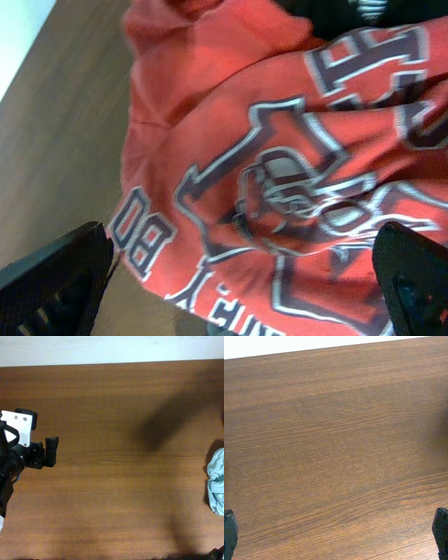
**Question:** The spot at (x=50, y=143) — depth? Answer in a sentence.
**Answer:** It's about 14 in away.

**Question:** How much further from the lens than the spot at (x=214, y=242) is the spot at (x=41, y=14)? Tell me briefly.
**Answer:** About 7 in further away.

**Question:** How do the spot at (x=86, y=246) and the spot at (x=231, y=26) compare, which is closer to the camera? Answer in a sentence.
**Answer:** The spot at (x=86, y=246) is closer.

